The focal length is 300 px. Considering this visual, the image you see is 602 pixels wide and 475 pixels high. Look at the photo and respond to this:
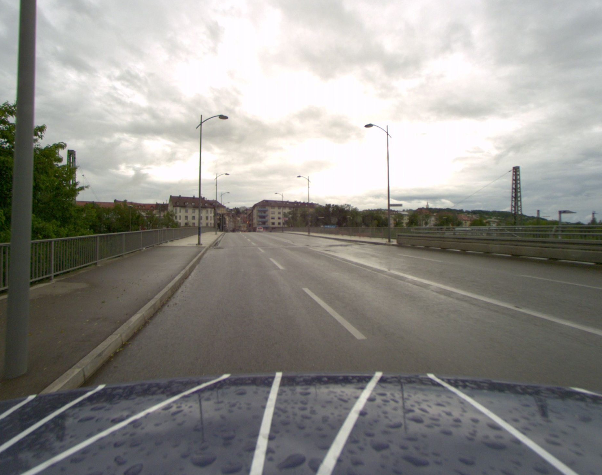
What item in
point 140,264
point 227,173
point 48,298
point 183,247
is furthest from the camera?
point 227,173

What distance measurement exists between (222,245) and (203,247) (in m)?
3.65

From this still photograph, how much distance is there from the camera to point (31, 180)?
7222 mm

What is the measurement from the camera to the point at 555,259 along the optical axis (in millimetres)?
10727

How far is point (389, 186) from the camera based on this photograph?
71.9 feet

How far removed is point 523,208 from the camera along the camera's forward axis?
32180mm

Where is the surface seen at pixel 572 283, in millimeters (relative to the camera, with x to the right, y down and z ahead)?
(6626, 1123, 7873)

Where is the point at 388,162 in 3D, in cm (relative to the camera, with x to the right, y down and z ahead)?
(630, -549, 2193)

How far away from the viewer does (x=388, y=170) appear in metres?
21.9

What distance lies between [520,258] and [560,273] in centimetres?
281

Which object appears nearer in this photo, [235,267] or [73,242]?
[235,267]

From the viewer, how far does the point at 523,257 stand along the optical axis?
466 inches

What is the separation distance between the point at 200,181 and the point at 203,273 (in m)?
10.5

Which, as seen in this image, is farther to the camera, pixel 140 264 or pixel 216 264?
pixel 216 264

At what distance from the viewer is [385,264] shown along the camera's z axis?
11.6m

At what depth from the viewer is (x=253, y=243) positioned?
24200 mm

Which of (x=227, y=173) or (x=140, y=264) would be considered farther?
(x=227, y=173)

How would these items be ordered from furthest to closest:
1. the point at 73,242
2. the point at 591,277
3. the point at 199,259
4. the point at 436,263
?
1. the point at 73,242
2. the point at 199,259
3. the point at 436,263
4. the point at 591,277

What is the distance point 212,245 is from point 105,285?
1331 centimetres

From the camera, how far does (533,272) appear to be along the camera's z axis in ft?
31.1

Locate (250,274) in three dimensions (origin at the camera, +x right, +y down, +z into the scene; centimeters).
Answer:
(-171, 119, 969)

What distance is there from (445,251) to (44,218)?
20240 millimetres

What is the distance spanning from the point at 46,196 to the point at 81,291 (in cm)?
362
